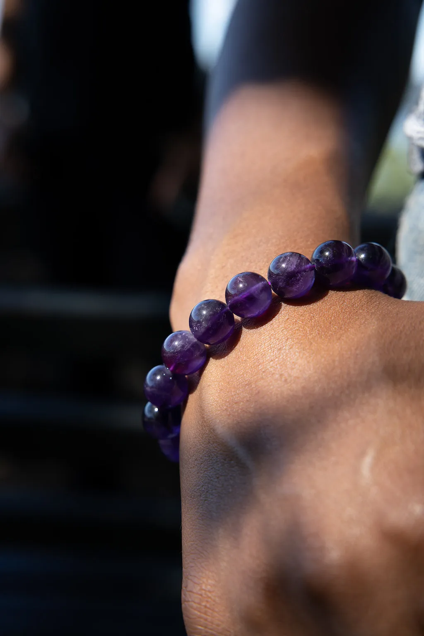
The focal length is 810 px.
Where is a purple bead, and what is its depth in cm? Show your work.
Location: (334, 263)
Endpoints: (332, 240), (337, 286)
Size in the image = √((337 - 332)² + (286 - 240)²) = 46 px
Real size ≈ 1.2 cm
Distance from the camera = focal length · real size / size in the image = 810 · 1.2 / 46 = 21.1 cm
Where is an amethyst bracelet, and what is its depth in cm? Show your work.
Location: (254, 305)
Endpoints: (145, 393), (377, 244)
Size in the image = √((377 - 145)² + (393 - 244)²) = 276 px
Real size ≈ 7.1 cm
Distance from the camera = focal length · real size / size in the image = 810 · 7.1 / 276 = 20.8 cm
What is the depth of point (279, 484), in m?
0.179
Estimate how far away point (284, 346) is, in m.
0.194
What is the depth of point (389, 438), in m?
0.174
